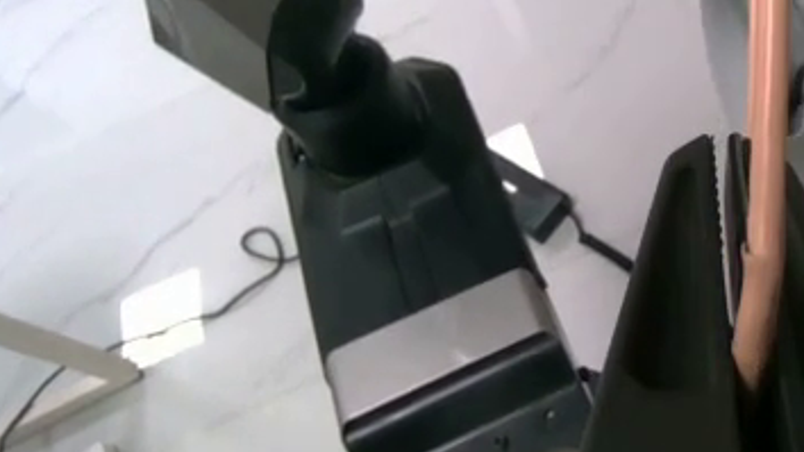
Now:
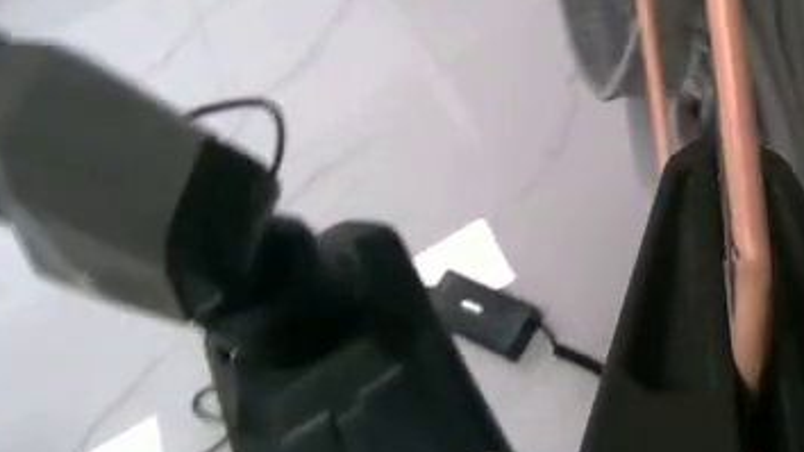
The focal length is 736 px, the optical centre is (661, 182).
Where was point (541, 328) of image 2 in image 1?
[570, 215]
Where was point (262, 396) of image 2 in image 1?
[325, 193]
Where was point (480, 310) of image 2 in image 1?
[514, 190]
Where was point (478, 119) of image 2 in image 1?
[533, 11]
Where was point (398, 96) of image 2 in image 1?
out of view
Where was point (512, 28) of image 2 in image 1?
out of view
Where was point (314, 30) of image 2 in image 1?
out of view
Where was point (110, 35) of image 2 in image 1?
out of view
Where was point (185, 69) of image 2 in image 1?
out of view
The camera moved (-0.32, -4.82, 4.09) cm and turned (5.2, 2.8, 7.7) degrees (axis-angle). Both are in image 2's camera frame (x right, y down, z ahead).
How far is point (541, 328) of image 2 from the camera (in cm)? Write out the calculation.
In image 1: (570, 215)
Lens distortion: small
With the camera's turn undone = (570, 215) rotated by (-5.2, -2.8, -7.7) degrees = (542, 297)
Disparity in y = 297 - 328 = -31 px
Pixels from centre = 297 - 182 = 115 px
Depth = (focal length * move down - pixels from centre * move ahead) / disparity = (736 * (-4.82) - 115 * 4.09) / (-31) = (-3547.52 - 470.35) / (-31) = -4017.87 / (-31) = 129.6 cm
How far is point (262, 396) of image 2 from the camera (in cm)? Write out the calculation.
In image 1: (325, 193)
Lens distortion: small
With the camera's turn undone = (325, 193) rotated by (-5.2, -2.8, -7.7) degrees = (287, 310)
Disparity in y = 310 - 396 = -86 px
Pixels from centre = 310 - 182 = 128 px
Depth = (focal length * move down - pixels from centre * move ahead) / disparity = (736 * (-4.82) - 128 * 4.09) / (-86) = (-3547.52 - 523.52) / (-86) = -4071.04 / (-86) = 47.3 cm
